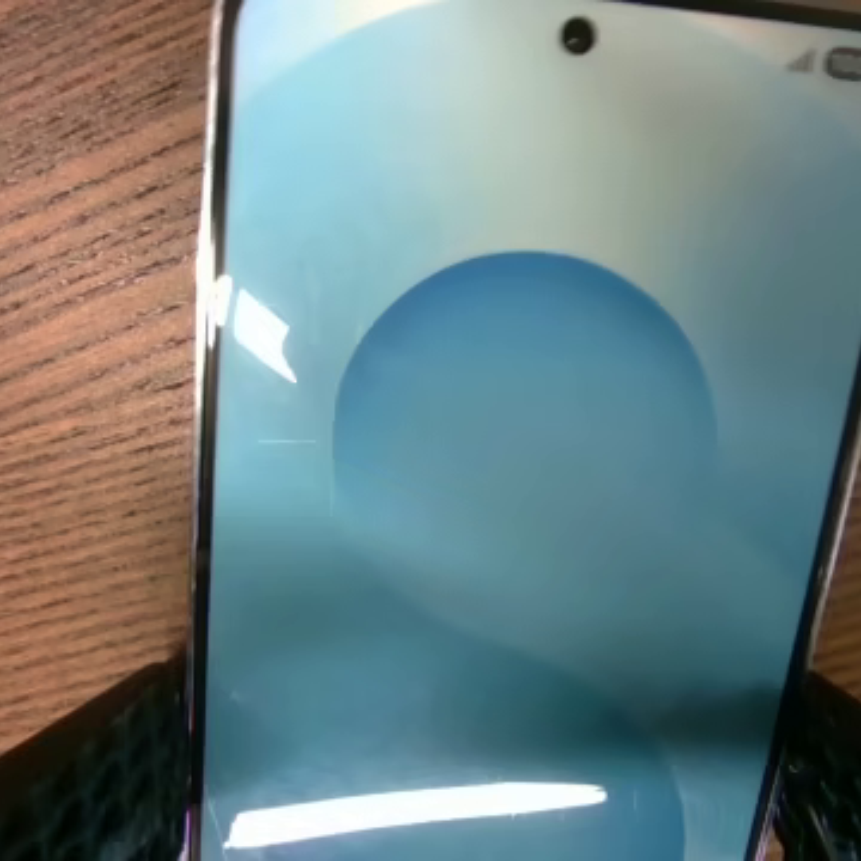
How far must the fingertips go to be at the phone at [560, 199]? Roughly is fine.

60 mm

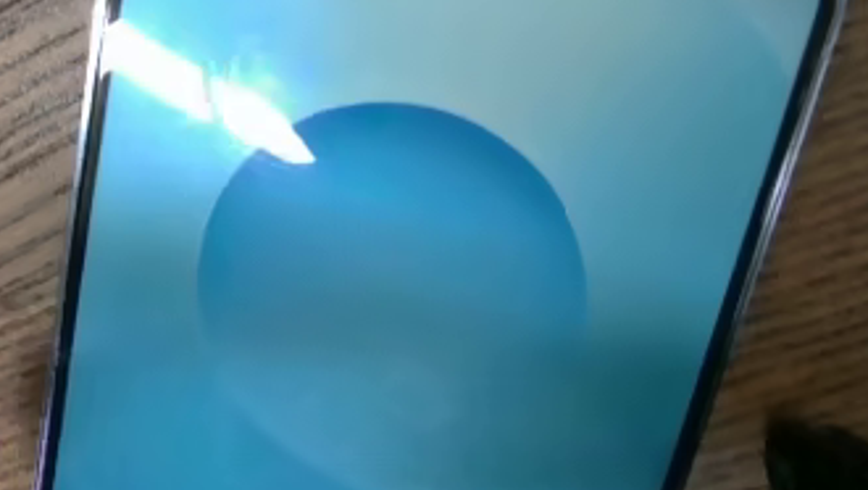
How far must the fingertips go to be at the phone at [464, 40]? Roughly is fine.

47 mm

